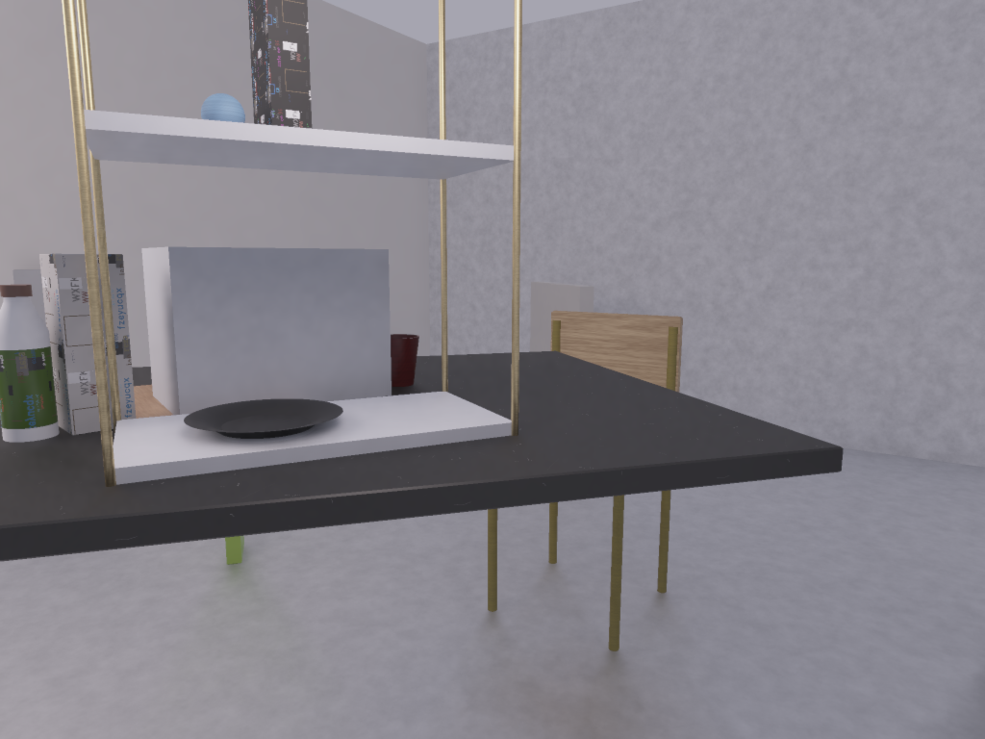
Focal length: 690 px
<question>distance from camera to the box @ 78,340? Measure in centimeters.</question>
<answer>80.5</answer>
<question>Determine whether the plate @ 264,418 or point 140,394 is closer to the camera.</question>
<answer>plate @ 264,418</answer>
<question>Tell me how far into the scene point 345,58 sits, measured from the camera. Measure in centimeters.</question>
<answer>423.8</answer>
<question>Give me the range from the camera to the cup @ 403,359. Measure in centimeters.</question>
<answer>111.6</answer>
